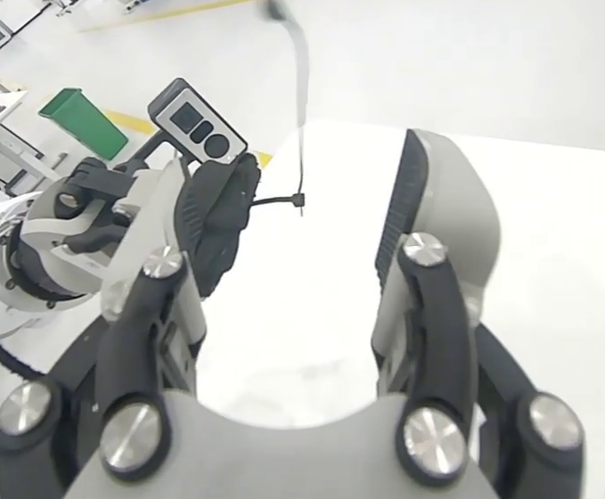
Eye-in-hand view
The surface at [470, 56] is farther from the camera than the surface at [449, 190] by 1.4m.
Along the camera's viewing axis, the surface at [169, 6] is 3.8m out.
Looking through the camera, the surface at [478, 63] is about 1.4m away.
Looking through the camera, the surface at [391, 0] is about 1.9m away.
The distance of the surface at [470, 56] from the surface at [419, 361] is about 1.7m.
